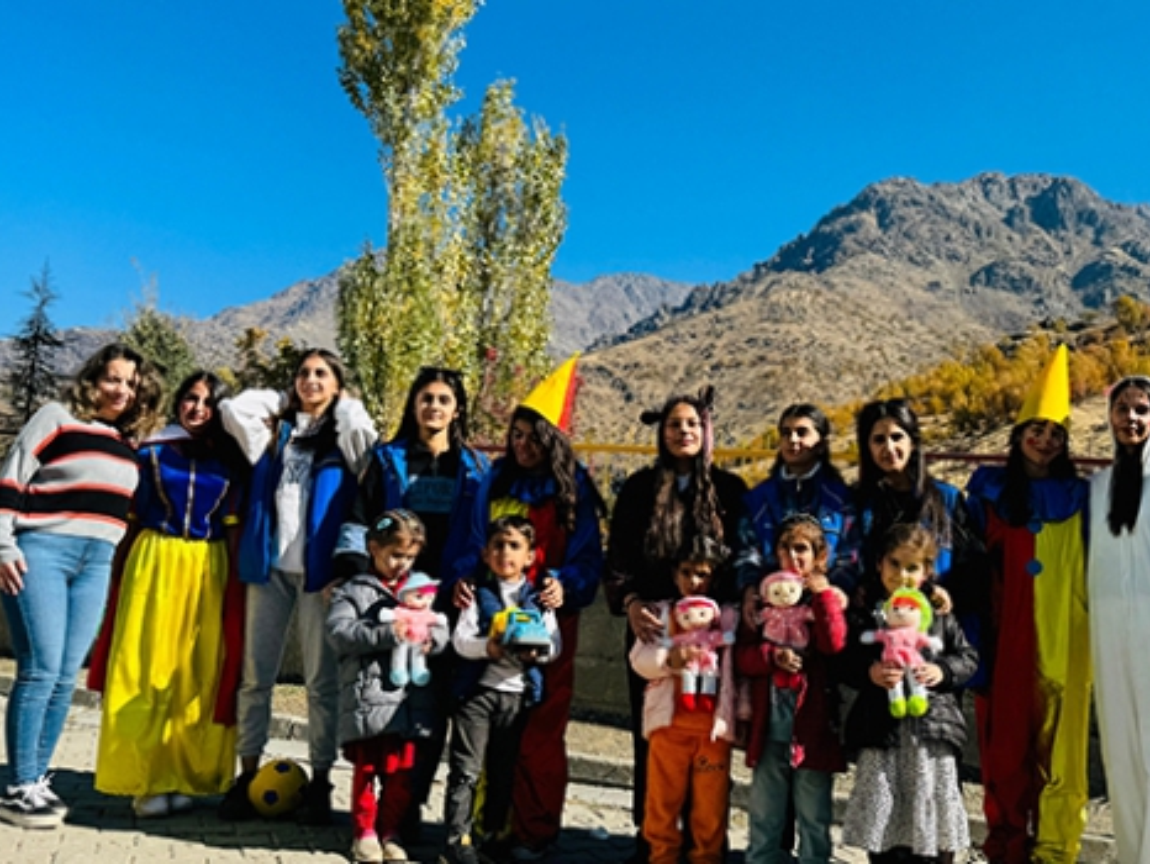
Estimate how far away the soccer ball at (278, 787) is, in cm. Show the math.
Opposite edges: (248, 785), (308, 785)
Actual size ~ 27.1 cm
Size in the image = 308 - 248 = 60 px
Focal length ~ 1060 px
Distance = focal length * actual size / size in the image = 1060 * 27.1 / 60 = 478.8 cm
